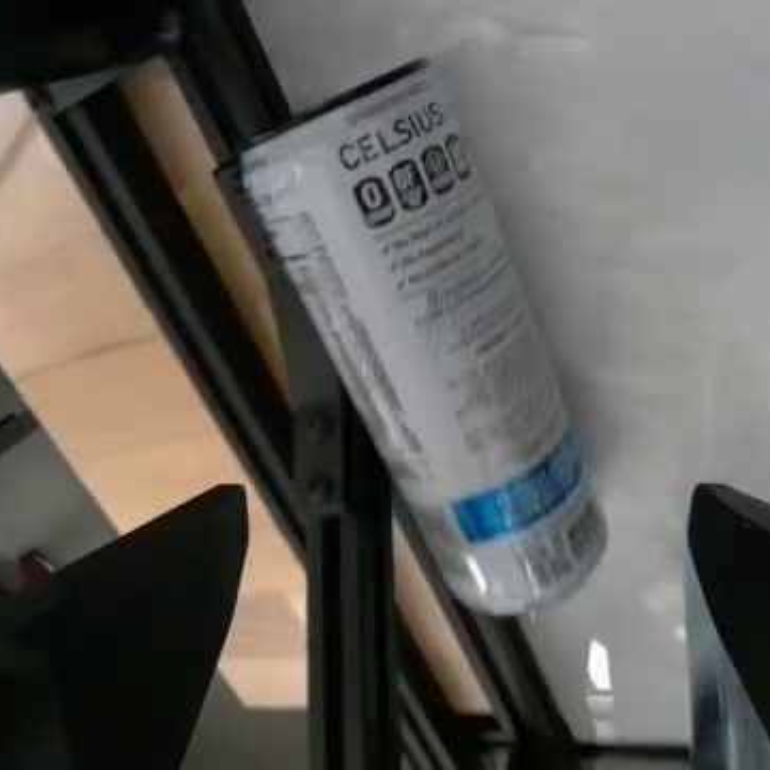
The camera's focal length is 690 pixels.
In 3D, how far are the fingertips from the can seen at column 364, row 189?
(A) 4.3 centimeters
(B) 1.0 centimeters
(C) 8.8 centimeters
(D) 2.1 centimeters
(C)

